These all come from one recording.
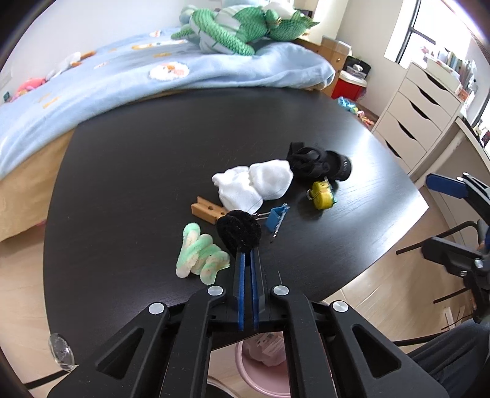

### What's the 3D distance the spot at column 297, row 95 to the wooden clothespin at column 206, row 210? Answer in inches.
I get 14.1 inches.

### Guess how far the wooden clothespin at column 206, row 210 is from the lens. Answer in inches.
Roughly 6.3 inches.

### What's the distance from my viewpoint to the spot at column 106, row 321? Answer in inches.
The camera is 4.0 inches from the spot at column 106, row 321.

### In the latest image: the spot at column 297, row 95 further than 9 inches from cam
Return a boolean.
True

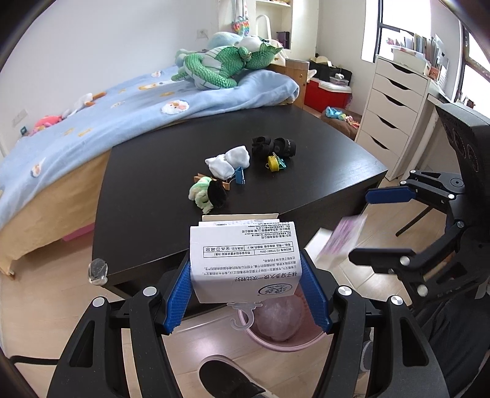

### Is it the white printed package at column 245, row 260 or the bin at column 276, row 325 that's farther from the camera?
The bin is deeper.

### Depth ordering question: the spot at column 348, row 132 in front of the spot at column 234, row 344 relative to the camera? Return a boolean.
False

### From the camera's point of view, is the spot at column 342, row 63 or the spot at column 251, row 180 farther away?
The spot at column 342, row 63 is more distant.

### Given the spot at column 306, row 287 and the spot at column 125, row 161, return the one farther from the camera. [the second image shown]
It's the spot at column 125, row 161.

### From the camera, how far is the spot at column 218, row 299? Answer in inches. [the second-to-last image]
2.9 inches.

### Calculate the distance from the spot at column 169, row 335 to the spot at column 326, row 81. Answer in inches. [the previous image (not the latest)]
They're about 21.8 inches apart.

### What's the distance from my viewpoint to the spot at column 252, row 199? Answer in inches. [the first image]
I'd estimate 6.3 inches.

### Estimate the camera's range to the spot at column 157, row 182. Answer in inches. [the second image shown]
Roughly 11.9 inches.

